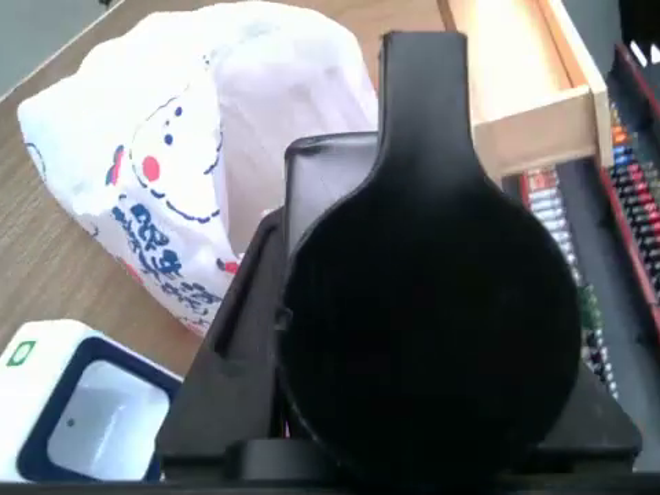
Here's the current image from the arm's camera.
**Distance of the spot at (29, 363) from the lens? Tell me briefly.**
Roughly 24.2 cm.

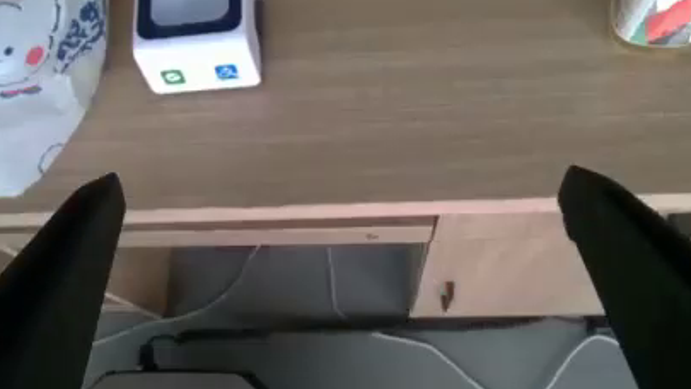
**Distance of the spot at (591, 48) from the lens? Tell me briefly.**
Roughly 46.5 cm.

